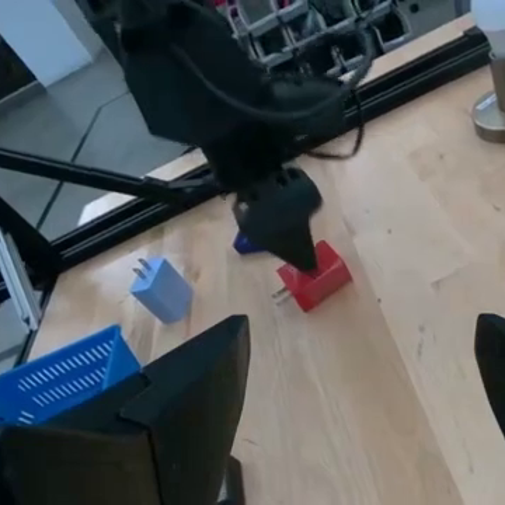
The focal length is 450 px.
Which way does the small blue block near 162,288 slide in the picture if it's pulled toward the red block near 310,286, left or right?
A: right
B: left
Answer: A
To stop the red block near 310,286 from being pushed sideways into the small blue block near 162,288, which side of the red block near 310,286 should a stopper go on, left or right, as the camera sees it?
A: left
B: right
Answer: A
